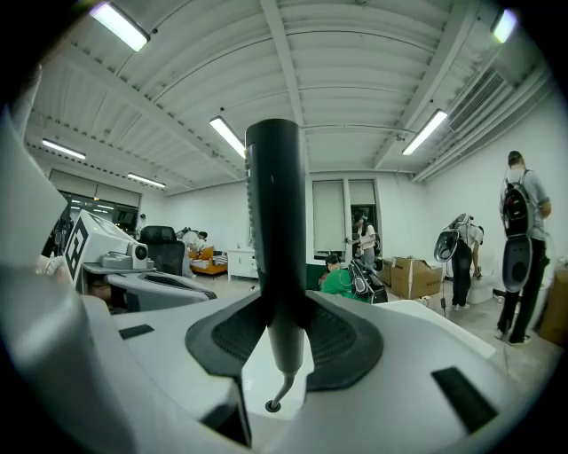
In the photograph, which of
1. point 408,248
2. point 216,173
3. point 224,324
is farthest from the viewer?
point 216,173

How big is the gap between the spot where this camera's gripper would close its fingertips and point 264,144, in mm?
108

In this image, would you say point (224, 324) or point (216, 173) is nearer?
point (224, 324)

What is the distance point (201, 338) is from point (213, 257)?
3.716 m

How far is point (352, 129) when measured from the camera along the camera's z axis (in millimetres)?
1964

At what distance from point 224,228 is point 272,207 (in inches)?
164.11

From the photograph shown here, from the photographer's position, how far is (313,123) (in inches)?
76.12

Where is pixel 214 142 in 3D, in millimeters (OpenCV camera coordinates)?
(-1450, -1697, 2265)

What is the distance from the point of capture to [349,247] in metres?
3.095

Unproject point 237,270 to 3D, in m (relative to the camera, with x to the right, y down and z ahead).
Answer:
(-1.205, 1.086, 3.127)

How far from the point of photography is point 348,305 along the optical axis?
0.252 ft

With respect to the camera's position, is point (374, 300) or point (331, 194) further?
point (331, 194)

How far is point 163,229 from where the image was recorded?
1.091m

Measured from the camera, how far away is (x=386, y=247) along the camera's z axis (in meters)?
2.826

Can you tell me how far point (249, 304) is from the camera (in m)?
0.081

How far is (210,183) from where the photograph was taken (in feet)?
12.610

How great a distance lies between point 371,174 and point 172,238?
4237 mm

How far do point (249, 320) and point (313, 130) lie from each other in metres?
2.744

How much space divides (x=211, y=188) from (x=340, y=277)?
4466 millimetres

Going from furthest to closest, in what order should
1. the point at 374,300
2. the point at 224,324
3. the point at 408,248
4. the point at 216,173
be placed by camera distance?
the point at 216,173, the point at 408,248, the point at 374,300, the point at 224,324

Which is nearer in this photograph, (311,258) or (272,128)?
(272,128)

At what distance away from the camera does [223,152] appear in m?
2.625

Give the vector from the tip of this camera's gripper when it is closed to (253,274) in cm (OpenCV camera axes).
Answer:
(-77.0, 109.4, 292.9)

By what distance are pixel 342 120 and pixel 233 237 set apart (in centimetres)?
376.0

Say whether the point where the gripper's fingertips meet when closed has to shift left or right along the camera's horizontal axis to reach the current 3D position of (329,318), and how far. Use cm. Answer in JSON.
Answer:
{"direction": "right", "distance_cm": 3.5}

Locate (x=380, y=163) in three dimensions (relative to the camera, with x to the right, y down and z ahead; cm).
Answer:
(220.0, -146.6, 259.8)

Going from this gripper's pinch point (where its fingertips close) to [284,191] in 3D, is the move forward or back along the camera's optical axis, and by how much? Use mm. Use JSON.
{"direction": "back", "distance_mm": 27}
